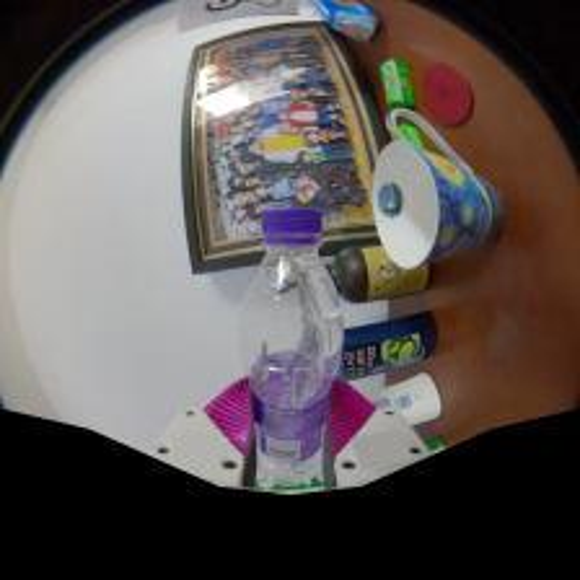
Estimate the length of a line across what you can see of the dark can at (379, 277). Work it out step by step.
Actual span ≈ 6.2 cm
Endpoints: (379, 247), (379, 299)
Span in pixels = 299 - 247 = 52 px
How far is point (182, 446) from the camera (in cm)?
6.3
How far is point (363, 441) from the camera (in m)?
0.07
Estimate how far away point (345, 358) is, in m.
0.25
